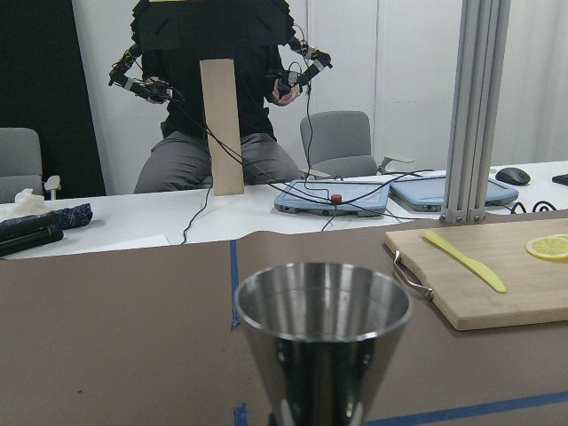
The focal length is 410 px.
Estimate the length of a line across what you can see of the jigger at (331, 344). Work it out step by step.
Physical size ≈ 7.0 cm
Edges: (248, 344), (396, 344)
Size in pixels = 396 − 248 = 148 px
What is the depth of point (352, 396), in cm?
18.3
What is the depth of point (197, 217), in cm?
110.0
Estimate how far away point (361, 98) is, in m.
2.565
